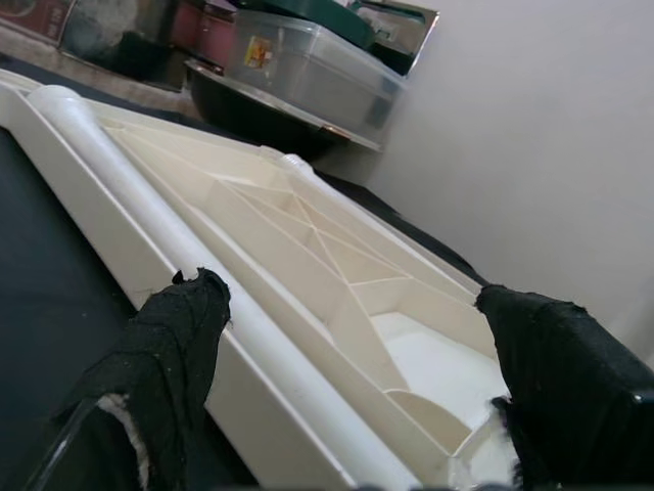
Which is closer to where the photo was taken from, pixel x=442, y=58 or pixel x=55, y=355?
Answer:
Pixel x=55, y=355
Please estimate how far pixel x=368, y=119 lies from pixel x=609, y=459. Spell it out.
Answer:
Eighty-one centimetres
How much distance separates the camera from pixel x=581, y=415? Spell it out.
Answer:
Seven centimetres
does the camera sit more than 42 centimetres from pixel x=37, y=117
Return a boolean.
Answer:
False
